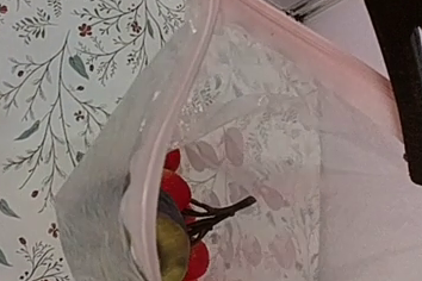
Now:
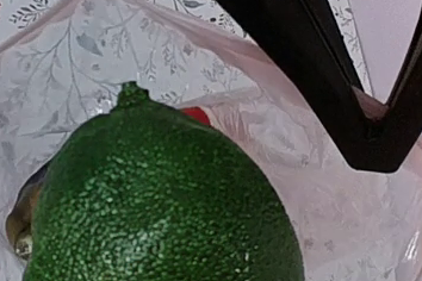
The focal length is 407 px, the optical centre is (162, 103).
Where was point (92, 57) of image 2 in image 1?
[79, 79]
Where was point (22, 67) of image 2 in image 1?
[15, 73]
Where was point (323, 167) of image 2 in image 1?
[264, 219]
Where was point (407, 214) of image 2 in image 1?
[332, 276]
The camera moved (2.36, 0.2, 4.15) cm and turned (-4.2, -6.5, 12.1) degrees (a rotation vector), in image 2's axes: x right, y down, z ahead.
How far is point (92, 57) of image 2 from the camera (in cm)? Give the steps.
Same point in image 1: (79, 79)
Lens distortion: small
With the camera's turn undone = (79, 79) rotated by (4.2, 6.5, -12.1) degrees = (119, 63)
Parallax in x = 119 − 92 = 27 px
Pixels from centre = 119 − 162 = -43 px
Depth = (focal length × move right − pixels from centre × move ahead) ÷ parallax = (407 × 2.36 − (-43) × 4.15) ÷ 27 = (960.52 − (-178.45)) ÷ 27 = 1138.97 ÷ 27 = 42.2 cm
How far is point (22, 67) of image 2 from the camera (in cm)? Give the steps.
Same point in image 1: (15, 73)
Lens distortion: too large to triangulate
Depth ≈ 38.6 cm
